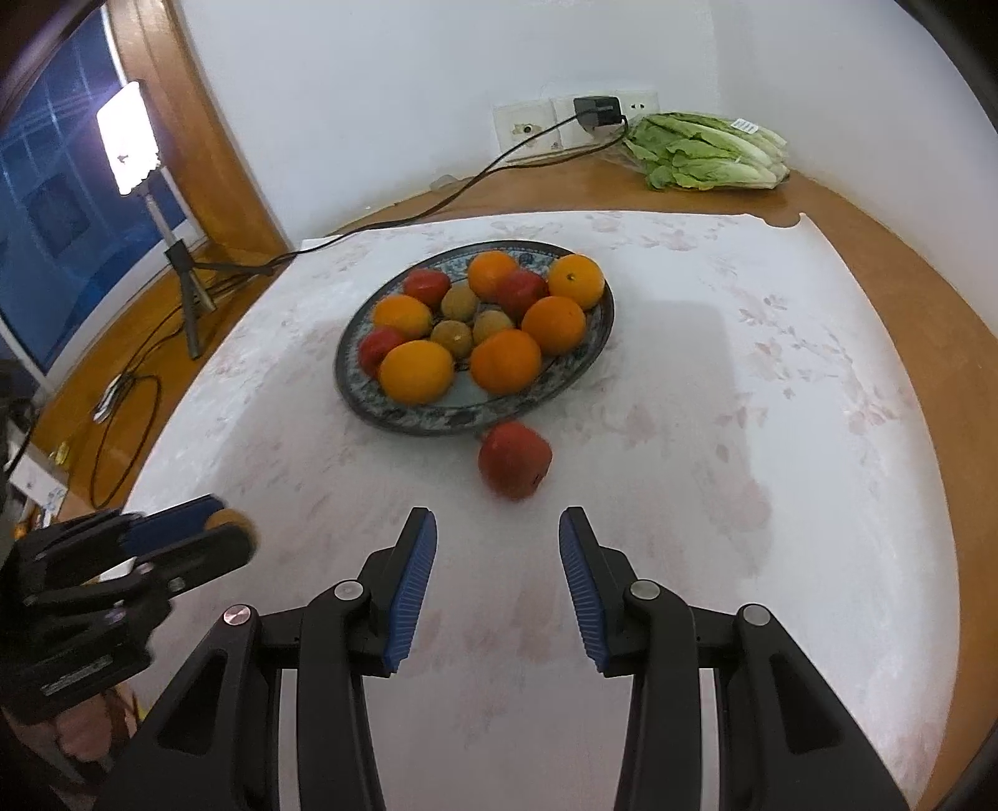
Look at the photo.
[request] Is the orange seen at (x=504, y=367) too wide to fit in a gripper that opens to 0.02 metres?
[reply] yes
[request] In the image, does the red apple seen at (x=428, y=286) appear up or down from the blue patterned plate seen at (x=466, y=409)?
[reply] up
[request] To get to the red fruit seen at (x=514, y=457), does the red apple need to travel up or down in the frame?
[reply] down
[request] Is the measured width of the red fruit seen at (x=514, y=457) above 0.052 metres?
[reply] no
[request] If the red fruit seen at (x=514, y=457) were pushed to the red apple, would it move closer to the viewer or farther from the viewer?
[reply] farther
